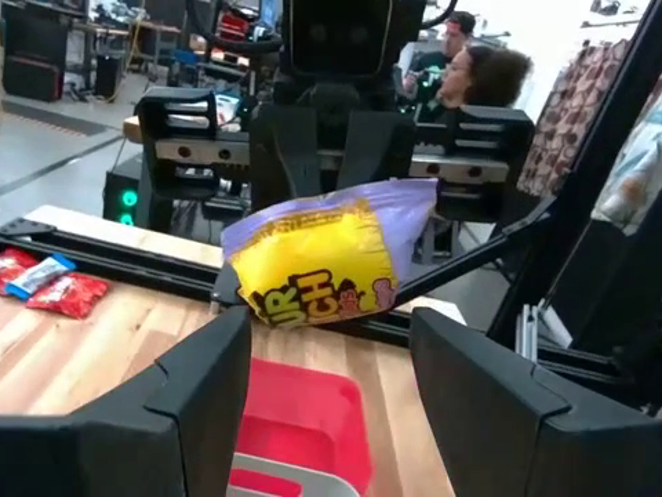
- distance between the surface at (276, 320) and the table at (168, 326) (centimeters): 45.6
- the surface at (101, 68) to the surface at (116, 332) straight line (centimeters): 545.8
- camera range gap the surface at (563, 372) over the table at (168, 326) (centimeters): 14.0
